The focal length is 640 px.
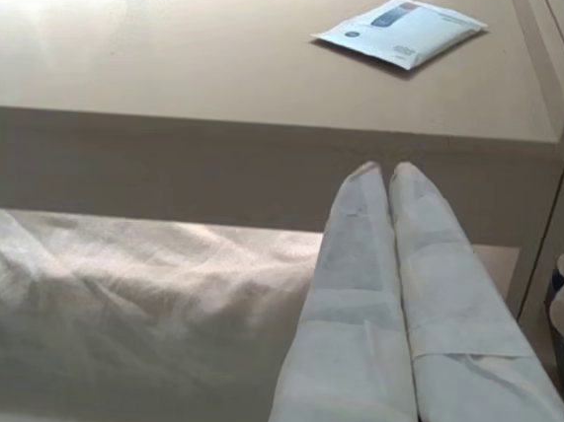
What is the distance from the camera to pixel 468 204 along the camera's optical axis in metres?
0.469

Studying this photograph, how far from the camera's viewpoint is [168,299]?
773 millimetres

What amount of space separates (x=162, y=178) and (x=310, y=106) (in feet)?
0.416

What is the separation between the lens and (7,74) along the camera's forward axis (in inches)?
20.05

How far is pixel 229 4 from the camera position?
61.2cm

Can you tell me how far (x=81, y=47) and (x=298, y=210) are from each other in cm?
22.9

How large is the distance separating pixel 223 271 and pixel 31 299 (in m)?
0.243

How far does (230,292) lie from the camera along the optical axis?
76.1cm

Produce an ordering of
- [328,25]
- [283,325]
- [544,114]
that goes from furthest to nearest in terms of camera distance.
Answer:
[283,325]
[328,25]
[544,114]

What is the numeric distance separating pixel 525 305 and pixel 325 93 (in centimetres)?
25.4

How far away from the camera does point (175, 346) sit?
30.81 inches

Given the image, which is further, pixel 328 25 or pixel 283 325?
pixel 283 325

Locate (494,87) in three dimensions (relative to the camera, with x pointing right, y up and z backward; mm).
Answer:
(162, 94, -478)

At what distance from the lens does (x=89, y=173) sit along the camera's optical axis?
0.503m

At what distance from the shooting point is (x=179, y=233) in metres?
0.809

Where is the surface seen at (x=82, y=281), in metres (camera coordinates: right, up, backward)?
(-0.241, -0.086, -0.796)

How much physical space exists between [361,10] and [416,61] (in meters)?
0.123

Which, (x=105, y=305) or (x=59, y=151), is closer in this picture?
(x=59, y=151)

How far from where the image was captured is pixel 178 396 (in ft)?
2.649

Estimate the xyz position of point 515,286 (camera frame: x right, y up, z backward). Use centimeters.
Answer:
(19.7, -6.4, -52.7)

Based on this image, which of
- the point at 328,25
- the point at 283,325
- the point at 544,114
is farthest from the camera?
the point at 283,325

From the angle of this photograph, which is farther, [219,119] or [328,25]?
[328,25]

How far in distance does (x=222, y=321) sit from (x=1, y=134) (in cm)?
35.8
